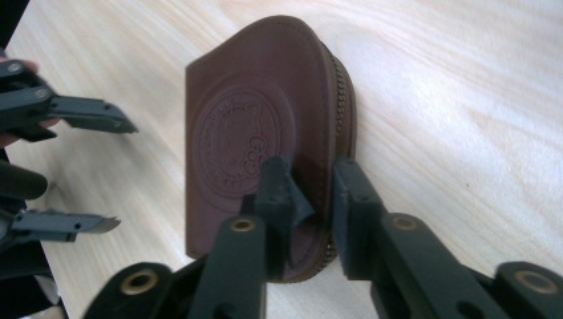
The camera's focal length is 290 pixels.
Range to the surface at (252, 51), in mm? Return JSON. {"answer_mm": 115}
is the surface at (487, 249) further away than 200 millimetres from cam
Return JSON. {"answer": false}
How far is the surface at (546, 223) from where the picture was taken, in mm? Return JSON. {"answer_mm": 98}
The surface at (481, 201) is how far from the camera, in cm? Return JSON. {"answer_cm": 10.7}
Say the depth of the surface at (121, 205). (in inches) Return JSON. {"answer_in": 7.9}
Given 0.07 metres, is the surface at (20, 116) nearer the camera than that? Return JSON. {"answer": false}
